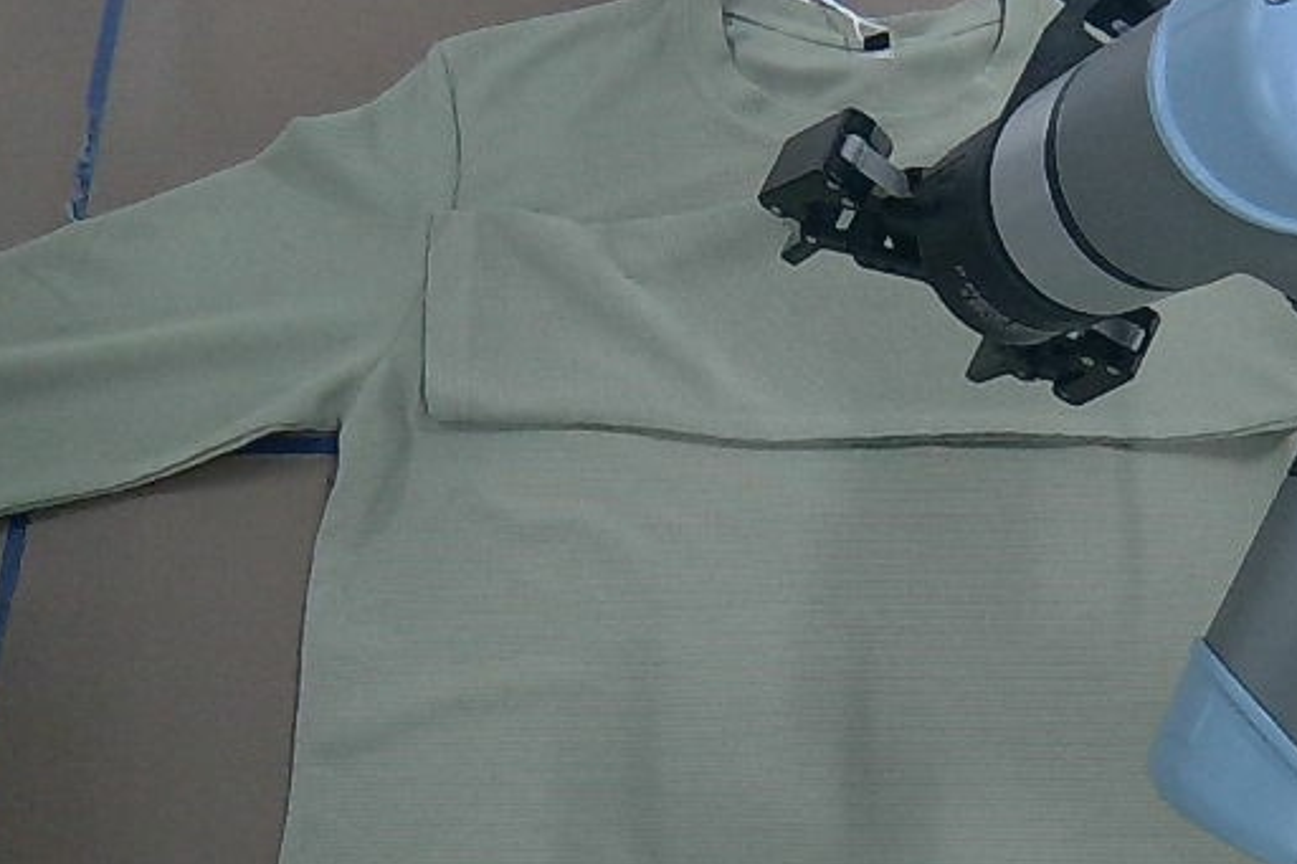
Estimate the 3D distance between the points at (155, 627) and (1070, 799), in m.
0.449
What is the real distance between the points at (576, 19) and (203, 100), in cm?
20.8
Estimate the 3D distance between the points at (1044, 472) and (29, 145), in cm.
57.4
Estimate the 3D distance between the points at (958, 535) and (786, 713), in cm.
12.3
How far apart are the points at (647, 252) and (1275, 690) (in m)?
0.533
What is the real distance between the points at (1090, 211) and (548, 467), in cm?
44.1
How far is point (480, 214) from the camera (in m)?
0.934
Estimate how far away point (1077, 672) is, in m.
0.856
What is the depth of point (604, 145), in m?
0.959
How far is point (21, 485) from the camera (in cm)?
88.1
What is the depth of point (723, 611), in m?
0.852
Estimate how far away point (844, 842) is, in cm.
81.8
